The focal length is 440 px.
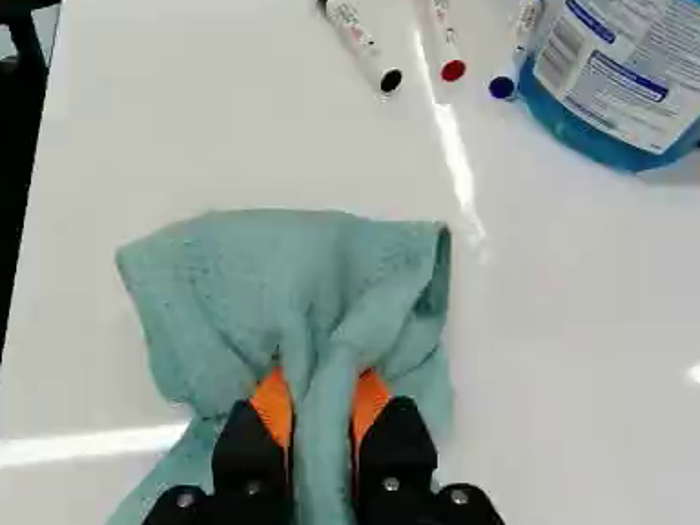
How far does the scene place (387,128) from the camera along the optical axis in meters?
0.299

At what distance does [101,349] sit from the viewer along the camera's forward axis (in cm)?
21.7

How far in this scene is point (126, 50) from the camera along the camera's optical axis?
0.331 meters

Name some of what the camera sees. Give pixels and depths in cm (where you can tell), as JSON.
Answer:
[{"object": "blue marker", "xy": [520, 33], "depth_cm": 32.6}, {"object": "towel", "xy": [285, 274]}, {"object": "red marker", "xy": [442, 20], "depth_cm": 33.3}, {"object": "spray bottle", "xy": [657, 30], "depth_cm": 22.6}, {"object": "black marker", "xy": [358, 33], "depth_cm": 32.4}]

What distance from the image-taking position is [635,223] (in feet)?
0.886

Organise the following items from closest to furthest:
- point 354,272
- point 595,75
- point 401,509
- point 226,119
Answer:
1. point 401,509
2. point 354,272
3. point 595,75
4. point 226,119

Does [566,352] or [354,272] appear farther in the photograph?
[566,352]

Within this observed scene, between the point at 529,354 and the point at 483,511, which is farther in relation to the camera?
the point at 529,354

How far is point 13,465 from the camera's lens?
0.613ft

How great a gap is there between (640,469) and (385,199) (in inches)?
7.42

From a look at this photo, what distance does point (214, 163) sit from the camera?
0.281 meters

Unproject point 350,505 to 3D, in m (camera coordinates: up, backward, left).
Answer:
(-0.068, -0.116, 0.000)

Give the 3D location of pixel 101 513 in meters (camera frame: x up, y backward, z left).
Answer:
(-0.114, -0.179, 0.114)

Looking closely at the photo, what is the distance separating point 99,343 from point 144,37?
24.4 centimetres

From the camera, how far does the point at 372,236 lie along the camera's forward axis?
18.2 cm

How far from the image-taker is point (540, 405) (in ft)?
0.701

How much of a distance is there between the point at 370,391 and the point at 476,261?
5.10 inches

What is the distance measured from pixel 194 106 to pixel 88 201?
0.096m
